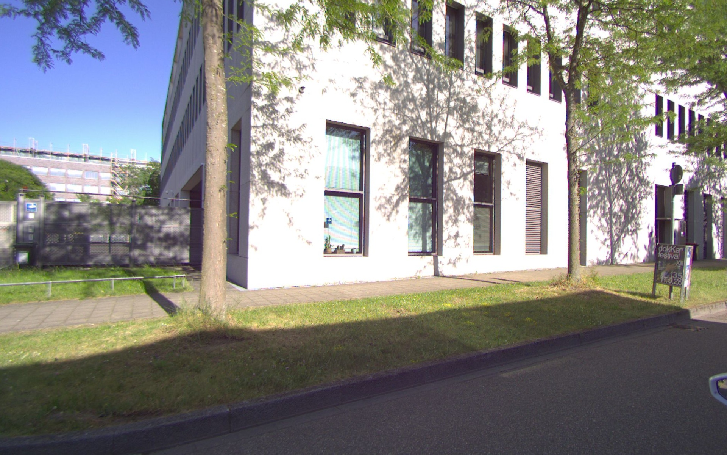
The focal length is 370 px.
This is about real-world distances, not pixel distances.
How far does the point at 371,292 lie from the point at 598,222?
1499cm

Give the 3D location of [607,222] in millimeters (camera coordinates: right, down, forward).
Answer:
(12145, -402, 18752)

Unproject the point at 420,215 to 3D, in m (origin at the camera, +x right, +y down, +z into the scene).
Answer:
(1.93, -0.52, 13.25)

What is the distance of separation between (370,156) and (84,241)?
10165mm

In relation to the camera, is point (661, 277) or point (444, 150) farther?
point (444, 150)

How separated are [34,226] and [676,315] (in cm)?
1756

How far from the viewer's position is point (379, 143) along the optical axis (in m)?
11.7

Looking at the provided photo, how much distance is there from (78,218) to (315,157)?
871 cm

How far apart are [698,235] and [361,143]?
85.5ft

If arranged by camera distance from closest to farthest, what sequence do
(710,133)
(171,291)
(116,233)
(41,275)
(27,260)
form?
(171,291) → (41,275) → (27,260) → (116,233) → (710,133)

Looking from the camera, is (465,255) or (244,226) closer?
(244,226)

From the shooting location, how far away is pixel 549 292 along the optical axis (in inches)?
326

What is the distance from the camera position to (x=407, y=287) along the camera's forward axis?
355 inches

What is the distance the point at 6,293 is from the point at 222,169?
602 centimetres

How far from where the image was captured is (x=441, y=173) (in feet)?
42.7

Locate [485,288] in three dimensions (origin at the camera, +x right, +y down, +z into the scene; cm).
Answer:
(283, 133, 889)

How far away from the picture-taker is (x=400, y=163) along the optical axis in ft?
39.5

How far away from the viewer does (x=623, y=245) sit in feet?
64.3

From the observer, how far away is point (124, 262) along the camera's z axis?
38.5 feet

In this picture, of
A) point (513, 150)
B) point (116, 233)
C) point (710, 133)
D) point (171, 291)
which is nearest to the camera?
point (171, 291)

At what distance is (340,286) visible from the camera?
912cm

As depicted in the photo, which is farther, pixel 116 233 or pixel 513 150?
pixel 513 150

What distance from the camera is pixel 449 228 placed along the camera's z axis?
1320 centimetres
